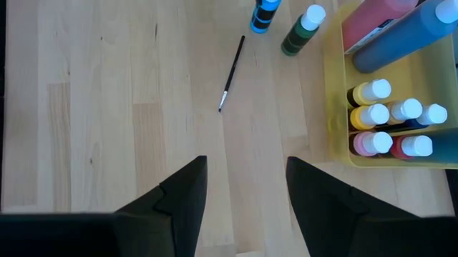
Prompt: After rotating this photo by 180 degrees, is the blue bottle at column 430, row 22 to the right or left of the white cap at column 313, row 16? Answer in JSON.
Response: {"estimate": "left"}

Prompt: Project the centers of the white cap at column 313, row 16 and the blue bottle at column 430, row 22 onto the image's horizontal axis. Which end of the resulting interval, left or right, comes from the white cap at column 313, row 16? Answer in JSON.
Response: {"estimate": "left"}

